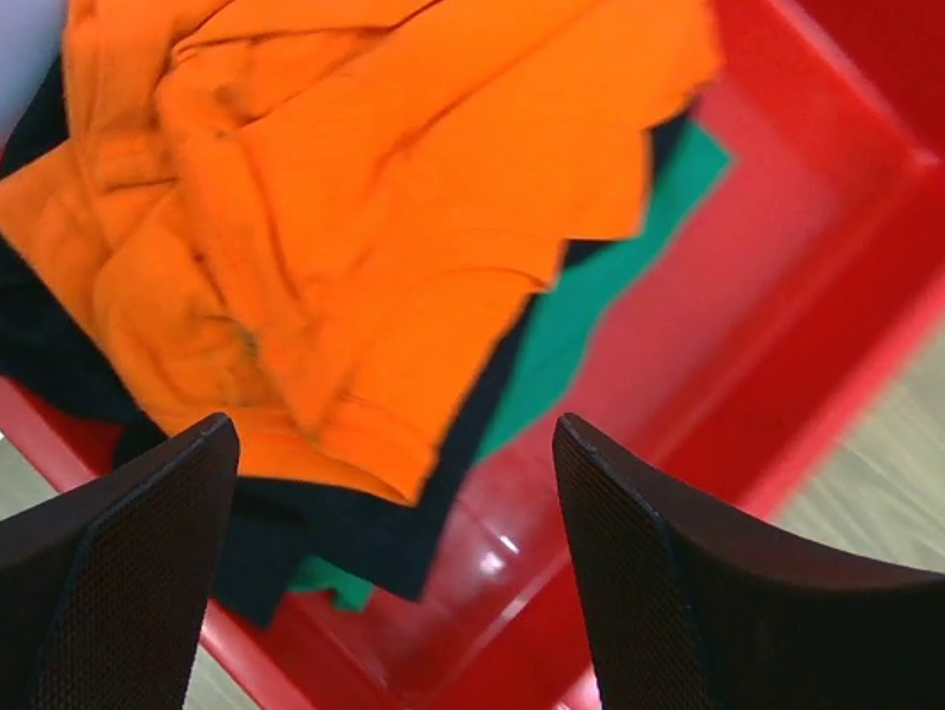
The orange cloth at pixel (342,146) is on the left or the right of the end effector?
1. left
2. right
1
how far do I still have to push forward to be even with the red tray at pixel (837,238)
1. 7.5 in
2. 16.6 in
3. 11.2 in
1
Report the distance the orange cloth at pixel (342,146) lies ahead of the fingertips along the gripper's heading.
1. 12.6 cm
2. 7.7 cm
1
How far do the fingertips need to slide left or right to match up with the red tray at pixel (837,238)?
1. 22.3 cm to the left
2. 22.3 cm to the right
2
